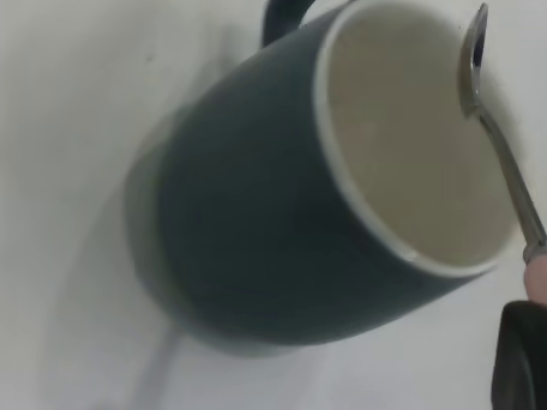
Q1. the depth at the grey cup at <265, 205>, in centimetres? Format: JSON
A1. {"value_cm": 19.3}

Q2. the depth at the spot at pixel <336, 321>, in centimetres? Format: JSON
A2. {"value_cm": 21.1}

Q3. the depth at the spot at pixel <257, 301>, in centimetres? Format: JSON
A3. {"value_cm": 21.3}

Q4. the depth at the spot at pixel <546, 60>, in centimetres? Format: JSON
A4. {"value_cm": 41.7}

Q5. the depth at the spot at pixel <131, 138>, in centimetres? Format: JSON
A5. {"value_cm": 24.9}

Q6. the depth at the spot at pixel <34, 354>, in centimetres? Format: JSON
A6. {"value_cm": 21.2}

